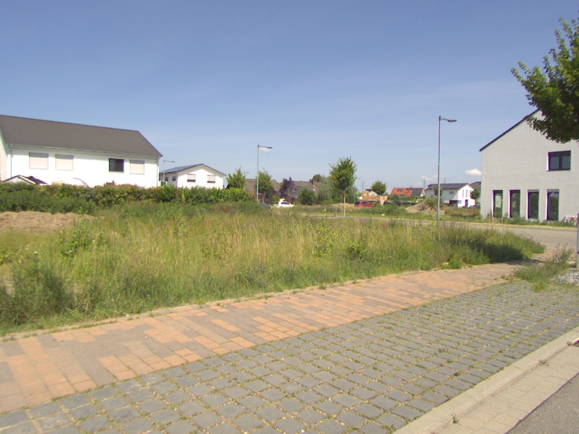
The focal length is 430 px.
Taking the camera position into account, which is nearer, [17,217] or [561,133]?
[561,133]

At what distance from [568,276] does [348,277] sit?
4.75 metres

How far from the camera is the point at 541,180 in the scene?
34032 mm

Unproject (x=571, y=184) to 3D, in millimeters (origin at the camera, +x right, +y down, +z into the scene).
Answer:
(20749, -2325, 32377)

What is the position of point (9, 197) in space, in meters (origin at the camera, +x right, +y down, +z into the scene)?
(-16.91, -1.15, 25.27)

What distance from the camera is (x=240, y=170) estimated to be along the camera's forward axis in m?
56.7

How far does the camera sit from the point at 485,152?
37426 millimetres

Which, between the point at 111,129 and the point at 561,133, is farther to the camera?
the point at 111,129

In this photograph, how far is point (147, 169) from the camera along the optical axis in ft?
147

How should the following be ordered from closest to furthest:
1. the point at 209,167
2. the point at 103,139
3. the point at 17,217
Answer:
the point at 17,217 → the point at 103,139 → the point at 209,167

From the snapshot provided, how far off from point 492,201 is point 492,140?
16.4ft

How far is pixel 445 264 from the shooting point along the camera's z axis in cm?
1007

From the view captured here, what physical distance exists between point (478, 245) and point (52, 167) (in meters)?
38.5

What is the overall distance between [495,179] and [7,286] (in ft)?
125

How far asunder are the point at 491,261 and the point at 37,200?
25.7 m

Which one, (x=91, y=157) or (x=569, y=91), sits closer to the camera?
(x=569, y=91)

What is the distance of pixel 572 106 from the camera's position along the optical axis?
942 centimetres

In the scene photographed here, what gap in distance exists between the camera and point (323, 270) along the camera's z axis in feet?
26.6

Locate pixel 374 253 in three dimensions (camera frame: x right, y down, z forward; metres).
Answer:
(1.90, 0.78, 9.70)

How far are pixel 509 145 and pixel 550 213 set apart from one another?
6.12 meters

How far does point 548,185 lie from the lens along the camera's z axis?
1324 inches

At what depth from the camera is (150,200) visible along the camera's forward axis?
32.4 metres

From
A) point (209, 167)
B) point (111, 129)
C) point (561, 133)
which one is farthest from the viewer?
point (209, 167)
